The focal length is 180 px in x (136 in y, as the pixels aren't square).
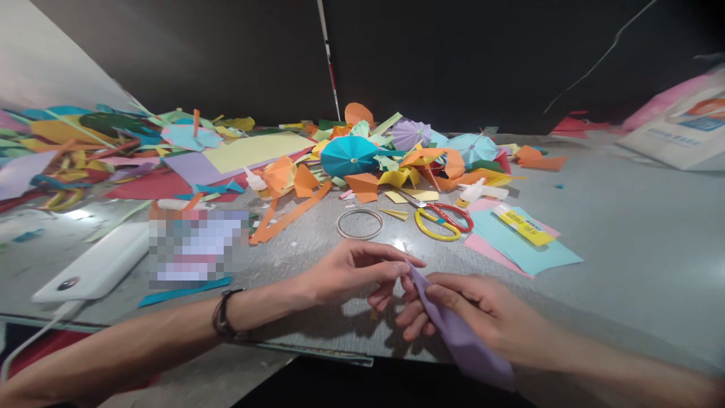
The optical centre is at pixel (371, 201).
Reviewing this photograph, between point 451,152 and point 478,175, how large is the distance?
101 millimetres

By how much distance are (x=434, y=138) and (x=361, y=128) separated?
0.243m

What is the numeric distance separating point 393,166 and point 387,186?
0.062 meters

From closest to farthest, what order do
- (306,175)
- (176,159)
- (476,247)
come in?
(476,247), (306,175), (176,159)

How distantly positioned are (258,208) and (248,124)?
2.060 ft

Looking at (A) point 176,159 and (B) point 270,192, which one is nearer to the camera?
(B) point 270,192

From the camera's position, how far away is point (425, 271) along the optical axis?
27.9 cm

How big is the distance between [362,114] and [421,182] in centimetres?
43.3

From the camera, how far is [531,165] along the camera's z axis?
520 mm

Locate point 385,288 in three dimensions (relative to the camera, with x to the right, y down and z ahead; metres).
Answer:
(0.015, 0.125, 0.198)

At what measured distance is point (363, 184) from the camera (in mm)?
407

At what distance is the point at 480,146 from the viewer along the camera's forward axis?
48.0 cm

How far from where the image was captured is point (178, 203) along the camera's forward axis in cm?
36.9

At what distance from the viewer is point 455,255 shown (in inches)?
11.75

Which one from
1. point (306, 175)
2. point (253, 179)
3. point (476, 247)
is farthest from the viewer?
point (306, 175)

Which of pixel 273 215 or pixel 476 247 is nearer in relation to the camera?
pixel 476 247

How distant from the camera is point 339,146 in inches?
15.62

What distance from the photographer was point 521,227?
32.7 cm

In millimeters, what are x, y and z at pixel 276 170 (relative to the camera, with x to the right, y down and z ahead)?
(-186, -80, 357)

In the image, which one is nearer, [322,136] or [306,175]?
[306,175]

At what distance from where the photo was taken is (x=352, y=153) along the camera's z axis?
0.399 metres

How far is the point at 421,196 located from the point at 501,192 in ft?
0.563

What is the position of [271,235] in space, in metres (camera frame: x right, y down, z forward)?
(-0.179, 0.080, 0.327)
